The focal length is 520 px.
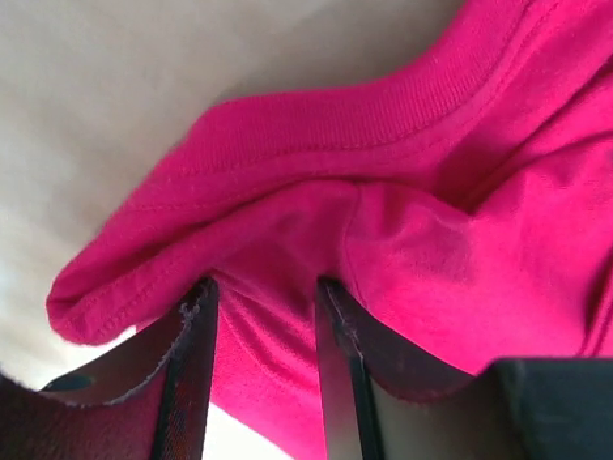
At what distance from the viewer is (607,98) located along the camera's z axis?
0.128m

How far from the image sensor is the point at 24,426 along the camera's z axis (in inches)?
1.51

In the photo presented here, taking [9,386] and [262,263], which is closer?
[9,386]

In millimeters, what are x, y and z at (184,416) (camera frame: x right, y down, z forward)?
(-22, 33, 90)

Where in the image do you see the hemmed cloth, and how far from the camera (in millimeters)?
(489, 170), 138 millimeters

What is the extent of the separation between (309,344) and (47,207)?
3.31 inches

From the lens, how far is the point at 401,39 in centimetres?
11.9

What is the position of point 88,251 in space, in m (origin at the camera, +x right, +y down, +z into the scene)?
(-0.055, 0.005, 0.126)

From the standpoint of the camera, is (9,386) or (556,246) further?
(556,246)

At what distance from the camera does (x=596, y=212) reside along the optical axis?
0.488ft

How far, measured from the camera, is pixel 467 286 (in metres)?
0.149

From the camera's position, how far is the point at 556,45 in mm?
121

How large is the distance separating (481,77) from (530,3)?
0.018 metres

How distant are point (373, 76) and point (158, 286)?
0.074 metres

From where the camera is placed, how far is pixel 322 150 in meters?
0.122

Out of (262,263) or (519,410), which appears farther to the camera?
(262,263)

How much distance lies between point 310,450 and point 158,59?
0.485 feet

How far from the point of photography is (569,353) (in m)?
0.175
